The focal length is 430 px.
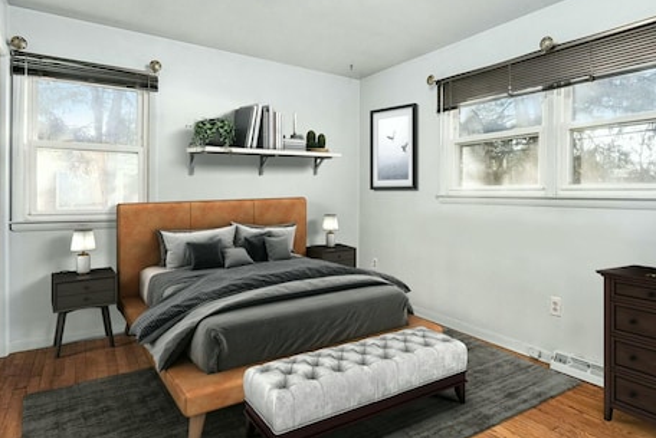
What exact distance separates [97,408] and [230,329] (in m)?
1.04

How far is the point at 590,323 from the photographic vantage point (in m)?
2.89

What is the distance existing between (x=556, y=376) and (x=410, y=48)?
3.06 meters

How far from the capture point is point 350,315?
2.72 meters

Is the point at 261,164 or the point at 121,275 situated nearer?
the point at 121,275

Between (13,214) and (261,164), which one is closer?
(13,214)

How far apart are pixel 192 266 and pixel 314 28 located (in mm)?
2237

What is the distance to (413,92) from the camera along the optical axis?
4.40 metres

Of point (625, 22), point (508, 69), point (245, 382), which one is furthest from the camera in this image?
point (508, 69)

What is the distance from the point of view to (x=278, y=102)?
4673 millimetres

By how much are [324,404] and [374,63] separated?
144 inches

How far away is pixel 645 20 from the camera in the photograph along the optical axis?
2.49m

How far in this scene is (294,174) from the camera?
190 inches

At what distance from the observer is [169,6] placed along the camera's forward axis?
10.8ft

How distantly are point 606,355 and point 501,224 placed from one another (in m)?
1.38

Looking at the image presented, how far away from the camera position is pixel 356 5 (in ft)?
10.2

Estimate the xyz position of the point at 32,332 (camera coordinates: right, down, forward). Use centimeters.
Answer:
(-235, 90, 366)

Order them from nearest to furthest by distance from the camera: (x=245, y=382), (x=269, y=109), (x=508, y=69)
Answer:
(x=245, y=382), (x=508, y=69), (x=269, y=109)

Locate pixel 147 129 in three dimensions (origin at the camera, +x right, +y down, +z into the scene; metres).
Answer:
(-1.62, -0.81, 3.98)

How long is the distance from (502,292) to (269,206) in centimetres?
241

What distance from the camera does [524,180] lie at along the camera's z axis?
134 inches

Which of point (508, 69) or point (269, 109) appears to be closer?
point (508, 69)

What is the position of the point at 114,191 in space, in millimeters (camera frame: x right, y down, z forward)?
(-1857, -248, 3902)
